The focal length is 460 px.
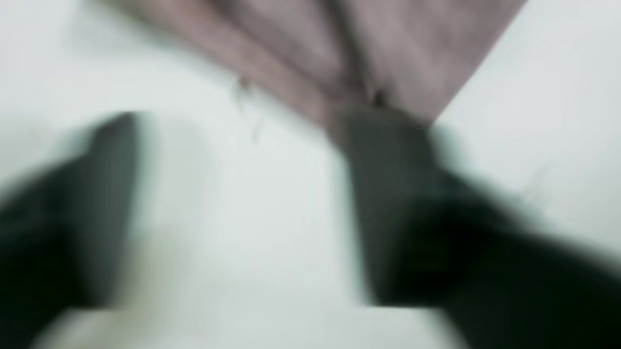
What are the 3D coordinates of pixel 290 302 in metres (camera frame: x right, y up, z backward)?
(-0.010, -0.056, -0.201)

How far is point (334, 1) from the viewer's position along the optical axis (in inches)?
7.38

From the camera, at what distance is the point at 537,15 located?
191 millimetres

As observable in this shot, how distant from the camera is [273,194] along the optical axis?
0.20 m

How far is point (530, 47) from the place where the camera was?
0.632 feet

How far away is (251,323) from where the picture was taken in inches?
7.97

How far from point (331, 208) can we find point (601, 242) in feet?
0.35

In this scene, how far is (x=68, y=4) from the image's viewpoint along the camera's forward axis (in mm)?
192

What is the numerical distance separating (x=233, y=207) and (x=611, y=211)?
0.501 feet

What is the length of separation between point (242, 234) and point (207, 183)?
27 millimetres

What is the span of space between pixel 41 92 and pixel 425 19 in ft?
0.55

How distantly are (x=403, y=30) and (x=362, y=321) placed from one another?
0.12m

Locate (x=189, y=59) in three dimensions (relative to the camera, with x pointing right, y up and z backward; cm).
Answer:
(-5.2, 4.9, -19.2)

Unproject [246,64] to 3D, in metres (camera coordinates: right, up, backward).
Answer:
(-0.027, 0.046, -0.190)

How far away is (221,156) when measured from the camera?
0.644 ft

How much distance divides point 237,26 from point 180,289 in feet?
0.39

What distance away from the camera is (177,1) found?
18.6cm

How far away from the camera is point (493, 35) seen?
18.9 cm
